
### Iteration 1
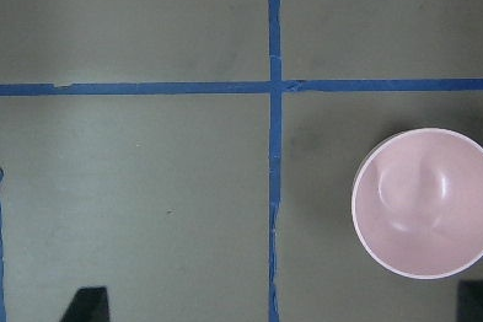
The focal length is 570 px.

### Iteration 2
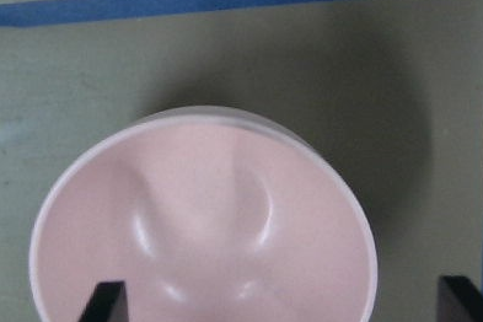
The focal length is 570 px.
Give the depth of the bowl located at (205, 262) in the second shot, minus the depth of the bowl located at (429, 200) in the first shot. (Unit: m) -0.240 m
